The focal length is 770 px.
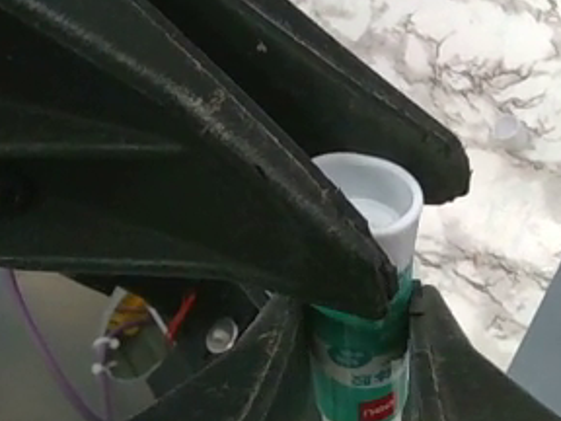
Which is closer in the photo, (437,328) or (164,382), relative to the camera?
(437,328)

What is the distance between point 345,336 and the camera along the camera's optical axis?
13.4 cm

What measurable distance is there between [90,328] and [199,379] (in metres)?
0.664

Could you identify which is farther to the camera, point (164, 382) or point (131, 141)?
point (164, 382)

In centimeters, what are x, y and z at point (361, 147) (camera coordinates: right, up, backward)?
(1.3, 1.0, -12.1)

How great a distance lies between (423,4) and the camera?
26.12 inches

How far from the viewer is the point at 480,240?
0.525 meters

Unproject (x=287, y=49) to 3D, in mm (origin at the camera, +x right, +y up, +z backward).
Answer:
(1, 24, -116)

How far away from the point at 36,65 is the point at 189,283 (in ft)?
1.820

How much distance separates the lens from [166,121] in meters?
0.114

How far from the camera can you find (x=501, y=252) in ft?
1.677

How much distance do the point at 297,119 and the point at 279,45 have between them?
12mm

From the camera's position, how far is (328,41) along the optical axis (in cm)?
11.8

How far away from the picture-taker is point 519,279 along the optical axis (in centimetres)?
49.4

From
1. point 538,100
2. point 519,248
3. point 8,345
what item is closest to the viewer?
point 519,248

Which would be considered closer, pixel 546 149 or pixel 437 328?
pixel 437 328

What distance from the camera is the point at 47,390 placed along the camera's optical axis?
2.407 feet

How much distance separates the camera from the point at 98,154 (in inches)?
4.77

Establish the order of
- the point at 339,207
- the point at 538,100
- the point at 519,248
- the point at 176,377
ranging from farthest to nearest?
the point at 176,377 → the point at 538,100 → the point at 519,248 → the point at 339,207

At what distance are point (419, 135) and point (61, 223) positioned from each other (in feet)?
0.216

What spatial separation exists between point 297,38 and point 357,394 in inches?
2.71

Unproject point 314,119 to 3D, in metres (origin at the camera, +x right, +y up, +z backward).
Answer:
(0.006, 0.014, -0.121)

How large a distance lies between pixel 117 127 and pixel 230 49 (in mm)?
21
